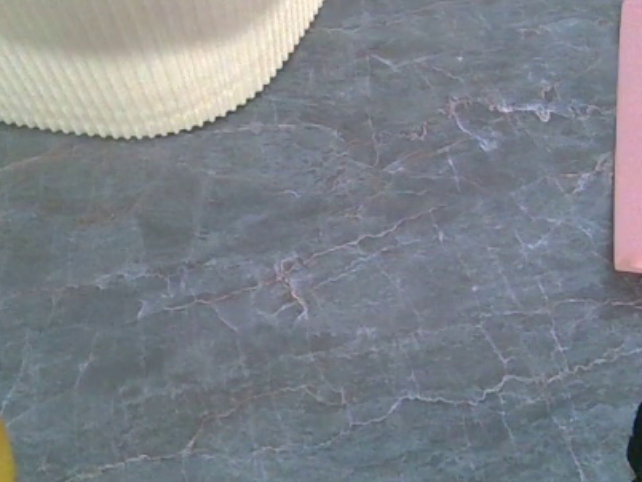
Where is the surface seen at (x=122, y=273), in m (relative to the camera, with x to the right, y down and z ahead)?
(-0.062, 0.010, 0.197)

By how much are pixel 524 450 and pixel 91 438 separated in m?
0.111

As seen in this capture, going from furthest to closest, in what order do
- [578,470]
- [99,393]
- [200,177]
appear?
[200,177] > [99,393] > [578,470]

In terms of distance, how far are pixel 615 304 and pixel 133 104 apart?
6.55 inches

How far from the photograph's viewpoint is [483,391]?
0.545 ft

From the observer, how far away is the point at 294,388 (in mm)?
171

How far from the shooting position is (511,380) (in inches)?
6.58

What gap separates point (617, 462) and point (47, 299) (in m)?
0.164

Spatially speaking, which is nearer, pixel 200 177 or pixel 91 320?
pixel 91 320

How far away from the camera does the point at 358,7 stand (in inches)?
10.40

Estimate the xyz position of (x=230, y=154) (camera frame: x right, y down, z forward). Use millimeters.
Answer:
(-32, -31, 222)

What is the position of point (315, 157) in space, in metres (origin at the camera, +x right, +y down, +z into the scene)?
(-0.002, -0.029, 0.217)

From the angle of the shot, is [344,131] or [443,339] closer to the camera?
[443,339]

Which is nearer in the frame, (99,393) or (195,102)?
(99,393)

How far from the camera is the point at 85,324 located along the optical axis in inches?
7.37

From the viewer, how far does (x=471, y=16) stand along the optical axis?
254 millimetres

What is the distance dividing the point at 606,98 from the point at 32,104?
0.678 ft

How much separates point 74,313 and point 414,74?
5.80 inches

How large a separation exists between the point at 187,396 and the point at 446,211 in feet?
0.314

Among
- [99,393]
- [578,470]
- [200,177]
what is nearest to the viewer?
[578,470]

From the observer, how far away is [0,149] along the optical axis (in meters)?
0.233

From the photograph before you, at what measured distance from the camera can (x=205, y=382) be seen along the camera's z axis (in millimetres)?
174

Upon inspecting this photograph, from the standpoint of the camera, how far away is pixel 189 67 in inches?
8.23
